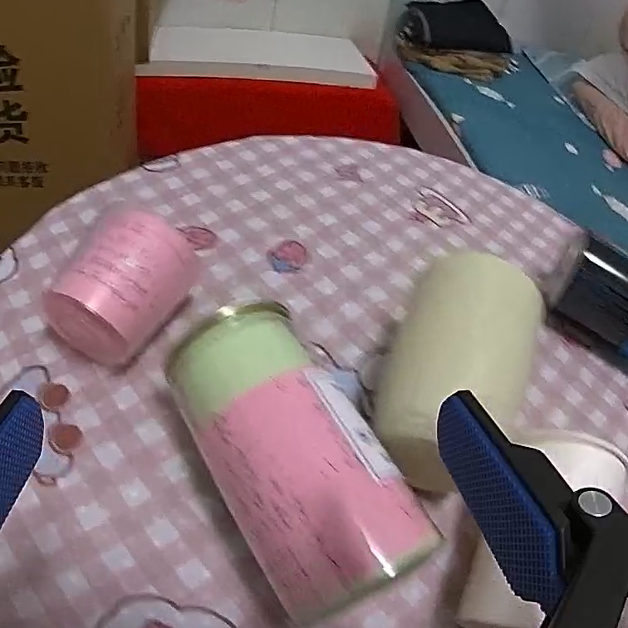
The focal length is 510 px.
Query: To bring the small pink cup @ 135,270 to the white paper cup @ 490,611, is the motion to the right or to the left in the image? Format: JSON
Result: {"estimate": "right"}
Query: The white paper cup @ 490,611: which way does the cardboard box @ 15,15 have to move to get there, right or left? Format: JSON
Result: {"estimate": "right"}
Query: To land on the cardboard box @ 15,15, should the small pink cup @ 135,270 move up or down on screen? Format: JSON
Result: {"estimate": "up"}
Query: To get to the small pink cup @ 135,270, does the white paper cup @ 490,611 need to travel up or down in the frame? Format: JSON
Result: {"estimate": "up"}
